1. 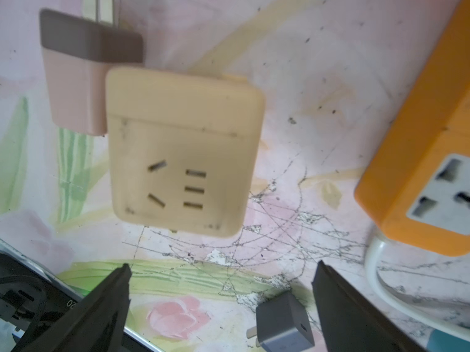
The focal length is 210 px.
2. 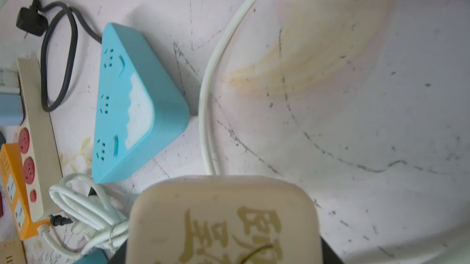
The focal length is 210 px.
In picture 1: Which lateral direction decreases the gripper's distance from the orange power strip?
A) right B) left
A) right
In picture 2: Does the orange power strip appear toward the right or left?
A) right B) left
B) left
